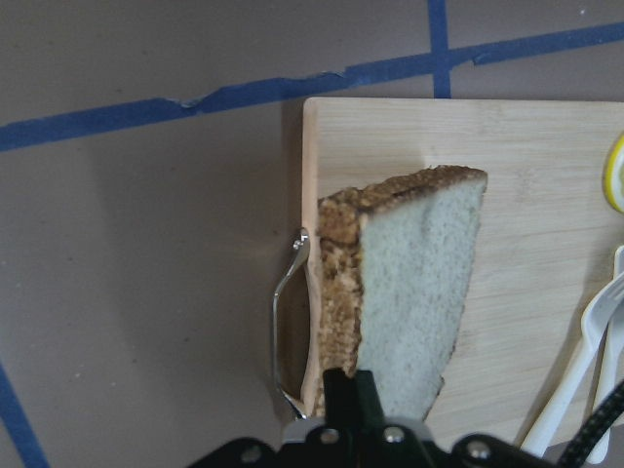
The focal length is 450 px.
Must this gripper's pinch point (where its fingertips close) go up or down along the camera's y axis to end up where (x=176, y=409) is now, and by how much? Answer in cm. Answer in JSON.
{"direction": "down", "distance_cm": 3.4}

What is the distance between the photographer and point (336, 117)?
7.97 inches

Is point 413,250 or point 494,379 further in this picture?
point 494,379

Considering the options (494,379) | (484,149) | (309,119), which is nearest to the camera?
(309,119)

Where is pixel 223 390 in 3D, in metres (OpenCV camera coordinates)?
(-0.048, 0.083, 0.242)

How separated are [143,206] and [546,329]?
0.817 feet

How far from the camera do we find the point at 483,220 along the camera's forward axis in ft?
0.801

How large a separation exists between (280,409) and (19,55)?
21.0 cm

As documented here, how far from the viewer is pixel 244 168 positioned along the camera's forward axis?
0.211 m

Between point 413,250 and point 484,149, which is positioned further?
point 484,149

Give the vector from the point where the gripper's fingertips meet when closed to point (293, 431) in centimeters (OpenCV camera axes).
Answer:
(-1.7, -0.6, -4.1)

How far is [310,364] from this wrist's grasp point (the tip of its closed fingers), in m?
0.089

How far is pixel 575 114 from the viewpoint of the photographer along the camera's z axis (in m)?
0.248

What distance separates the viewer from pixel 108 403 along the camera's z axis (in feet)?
0.733

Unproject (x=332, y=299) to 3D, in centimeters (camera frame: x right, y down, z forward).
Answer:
(0.6, 2.1, 14.7)

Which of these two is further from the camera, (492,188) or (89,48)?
(492,188)

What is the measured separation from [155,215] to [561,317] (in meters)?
0.251

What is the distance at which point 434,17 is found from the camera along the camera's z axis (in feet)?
0.716

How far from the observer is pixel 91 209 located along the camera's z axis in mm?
195

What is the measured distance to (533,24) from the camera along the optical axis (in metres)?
0.237

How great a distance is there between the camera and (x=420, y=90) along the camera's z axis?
0.228 m

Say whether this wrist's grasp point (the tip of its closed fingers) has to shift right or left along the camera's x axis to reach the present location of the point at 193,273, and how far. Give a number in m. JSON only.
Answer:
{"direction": "left", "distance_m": 0.070}

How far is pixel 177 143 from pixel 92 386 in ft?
0.408

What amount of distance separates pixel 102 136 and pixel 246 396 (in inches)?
5.95

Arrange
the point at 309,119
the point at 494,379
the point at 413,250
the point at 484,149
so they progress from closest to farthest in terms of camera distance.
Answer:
the point at 413,250, the point at 309,119, the point at 484,149, the point at 494,379

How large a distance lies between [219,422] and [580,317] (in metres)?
0.235

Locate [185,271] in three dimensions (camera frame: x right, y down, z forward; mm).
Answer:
(-61, 18, 216)
